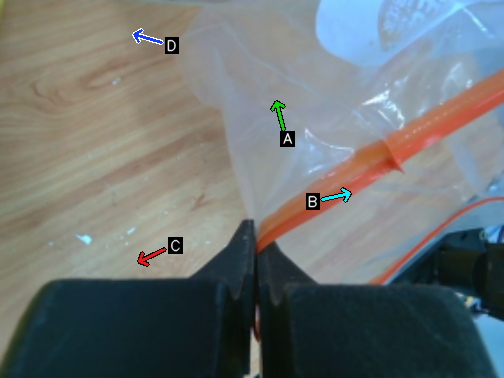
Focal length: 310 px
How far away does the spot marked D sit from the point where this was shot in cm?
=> Roughly 31.8 cm.
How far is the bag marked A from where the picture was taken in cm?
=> Roughly 37.3 cm.
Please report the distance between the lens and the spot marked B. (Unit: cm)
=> Roughly 11.1 cm.
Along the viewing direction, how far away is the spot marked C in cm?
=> Roughly 31.1 cm.
